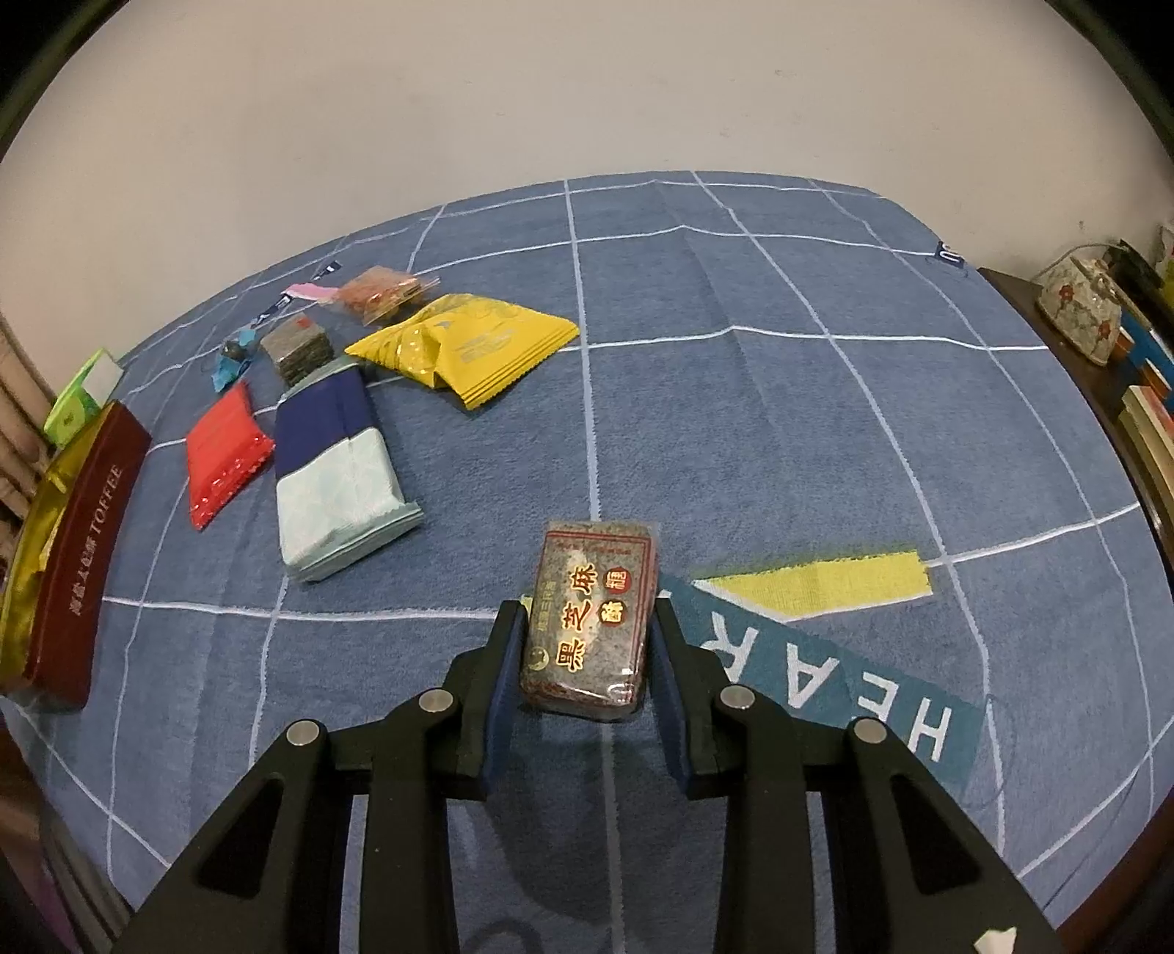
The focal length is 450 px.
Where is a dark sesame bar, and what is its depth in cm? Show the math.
Pixel: (591, 616)
Opposite edges: (531, 611), (648, 625)
Size in pixels = √((648 − 531)² + (625 − 611)²) = 118 px
Actual size ≈ 3.0 cm
Depth = focal length × actual size / size in pixels = 450 × 3.0 / 118 = 11.4 cm
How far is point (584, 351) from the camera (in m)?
0.20
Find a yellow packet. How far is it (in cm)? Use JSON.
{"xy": [469, 344], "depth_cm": 18.4}
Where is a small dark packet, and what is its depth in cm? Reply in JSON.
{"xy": [296, 352], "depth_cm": 20.4}
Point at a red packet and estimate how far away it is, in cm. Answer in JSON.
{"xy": [223, 456], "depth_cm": 17.7}
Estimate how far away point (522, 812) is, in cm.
9.9
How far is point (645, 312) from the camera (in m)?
0.21
